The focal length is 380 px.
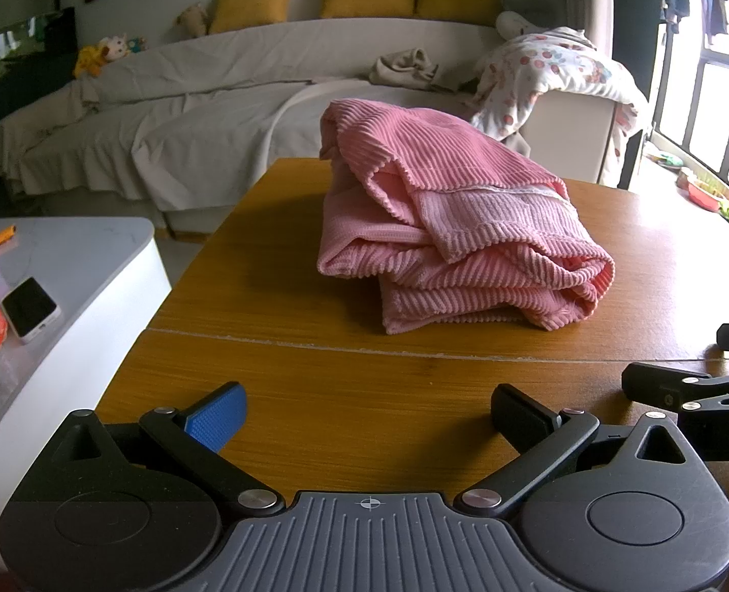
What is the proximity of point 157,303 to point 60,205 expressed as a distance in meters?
1.234

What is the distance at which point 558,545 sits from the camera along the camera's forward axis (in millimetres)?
45

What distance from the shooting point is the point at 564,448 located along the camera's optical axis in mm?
75

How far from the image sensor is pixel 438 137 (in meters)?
0.200

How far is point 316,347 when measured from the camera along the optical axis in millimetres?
182

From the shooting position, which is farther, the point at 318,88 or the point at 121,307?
the point at 318,88

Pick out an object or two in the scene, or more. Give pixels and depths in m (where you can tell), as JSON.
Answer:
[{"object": "phone", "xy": [30, 310]}, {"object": "white side table", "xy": [88, 265], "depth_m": 0.445}, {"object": "round wooden table", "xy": [368, 392], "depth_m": 0.161}, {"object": "sofa", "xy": [215, 89]}]

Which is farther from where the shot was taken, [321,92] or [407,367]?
[321,92]

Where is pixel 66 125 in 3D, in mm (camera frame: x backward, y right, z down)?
(-1366, -1541, -880)

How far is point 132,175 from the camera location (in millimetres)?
1046

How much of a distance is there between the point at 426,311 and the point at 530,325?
6.3cm

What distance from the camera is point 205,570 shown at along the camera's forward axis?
4.3cm

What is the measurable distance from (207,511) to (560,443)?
77 millimetres

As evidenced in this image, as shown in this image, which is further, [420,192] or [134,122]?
[134,122]

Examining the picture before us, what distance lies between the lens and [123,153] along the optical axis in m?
1.010

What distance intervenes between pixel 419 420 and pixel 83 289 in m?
0.474

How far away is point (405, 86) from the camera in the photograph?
1134 mm

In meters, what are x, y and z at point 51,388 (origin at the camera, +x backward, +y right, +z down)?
(-0.321, -0.364, 0.106)
